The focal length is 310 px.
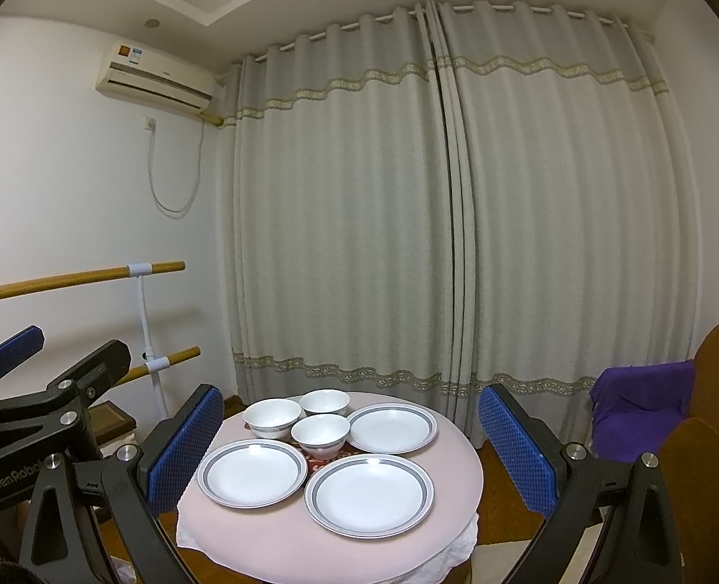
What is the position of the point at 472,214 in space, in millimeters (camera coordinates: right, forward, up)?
(504, 1281, 348)

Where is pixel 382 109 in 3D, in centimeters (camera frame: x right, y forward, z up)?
(13.1, 140.7, 95.6)

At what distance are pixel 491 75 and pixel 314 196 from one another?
3.844 feet

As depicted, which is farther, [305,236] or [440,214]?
[305,236]

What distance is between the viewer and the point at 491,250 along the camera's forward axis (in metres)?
1.30

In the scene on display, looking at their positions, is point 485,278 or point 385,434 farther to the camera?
point 485,278

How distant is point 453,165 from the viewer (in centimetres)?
128.6

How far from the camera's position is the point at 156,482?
0.06 m

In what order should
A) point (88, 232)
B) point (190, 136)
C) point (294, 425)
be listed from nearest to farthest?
point (294, 425) → point (88, 232) → point (190, 136)

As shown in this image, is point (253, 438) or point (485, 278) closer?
point (253, 438)

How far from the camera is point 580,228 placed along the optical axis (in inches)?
44.08

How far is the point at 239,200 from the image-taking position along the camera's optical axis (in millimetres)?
1822

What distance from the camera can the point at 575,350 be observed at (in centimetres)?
119.7

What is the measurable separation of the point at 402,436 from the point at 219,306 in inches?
73.20

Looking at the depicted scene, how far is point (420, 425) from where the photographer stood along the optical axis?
0.63 m

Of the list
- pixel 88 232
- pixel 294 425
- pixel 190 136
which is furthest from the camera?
pixel 190 136

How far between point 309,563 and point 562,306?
1.40 metres

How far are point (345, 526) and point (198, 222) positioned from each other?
205.9cm

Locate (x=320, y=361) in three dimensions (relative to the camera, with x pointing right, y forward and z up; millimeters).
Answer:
(-228, 1755, -407)

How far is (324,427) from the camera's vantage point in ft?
1.93

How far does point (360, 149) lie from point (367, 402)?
1.25 meters

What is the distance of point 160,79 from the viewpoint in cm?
129.1

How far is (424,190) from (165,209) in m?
1.55
